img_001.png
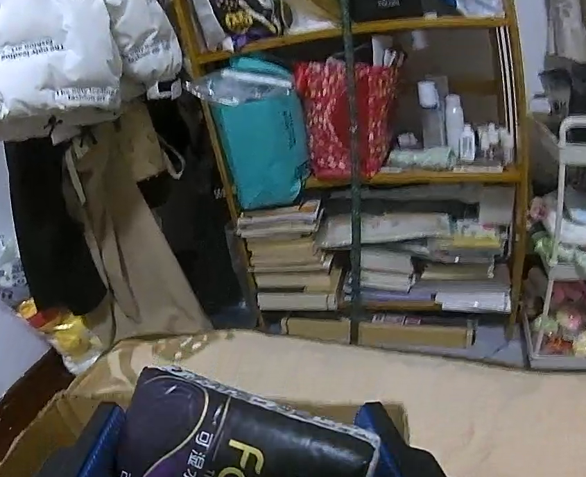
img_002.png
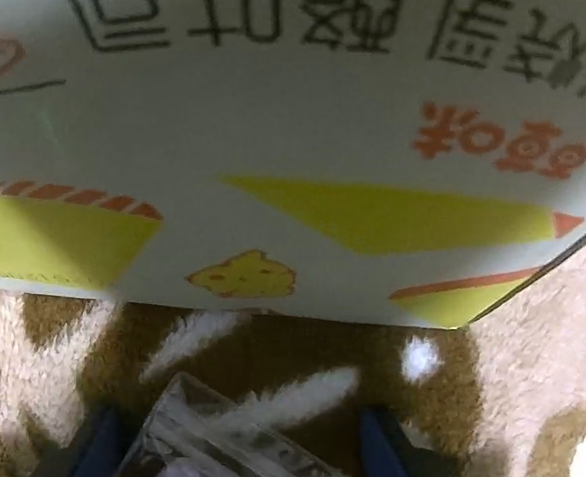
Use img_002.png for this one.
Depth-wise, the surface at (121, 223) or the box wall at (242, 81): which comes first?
The box wall at (242, 81)
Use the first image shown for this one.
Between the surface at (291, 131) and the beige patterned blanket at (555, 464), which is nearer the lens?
The beige patterned blanket at (555, 464)
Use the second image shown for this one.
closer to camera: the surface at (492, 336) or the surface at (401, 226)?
The surface at (401, 226)
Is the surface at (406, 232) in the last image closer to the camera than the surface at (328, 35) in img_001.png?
Yes
